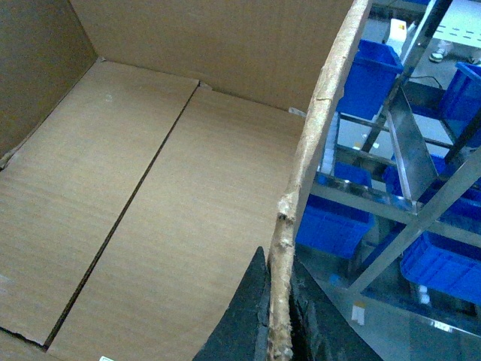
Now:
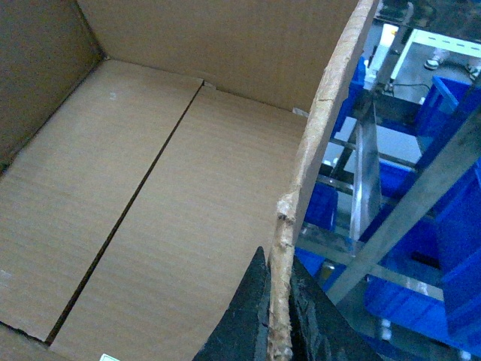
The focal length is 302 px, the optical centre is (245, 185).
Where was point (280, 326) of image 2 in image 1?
on the gripper
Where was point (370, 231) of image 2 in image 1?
[431, 191]
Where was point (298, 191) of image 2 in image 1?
on the gripper
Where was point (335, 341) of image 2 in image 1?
on the gripper
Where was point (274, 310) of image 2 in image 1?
on the gripper
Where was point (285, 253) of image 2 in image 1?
on the gripper
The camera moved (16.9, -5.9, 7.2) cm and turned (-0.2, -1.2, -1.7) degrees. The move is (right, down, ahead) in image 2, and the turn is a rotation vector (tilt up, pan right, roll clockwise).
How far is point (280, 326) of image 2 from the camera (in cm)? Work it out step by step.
In image 1: it moves with the camera, so can't triangulate
Depth: about 7.2 cm
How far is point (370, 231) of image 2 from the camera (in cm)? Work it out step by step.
In image 1: (431, 191)
Lens distortion: small
Without the rotation = (431, 191) rotated by (0.2, 1.2, 1.7) degrees = (440, 196)
Parallax in x = 440 - 370 = 70 px
Pixels from centre = 440 - 245 = 195 px
Depth = (focal length * move right - pixels from centre * move ahead) / parallax = (302 * 16.9 - 195 * 7.2) / 70 = (5103.8 - 1404) / 70 = 3699.8 / 70 = 52.9 cm
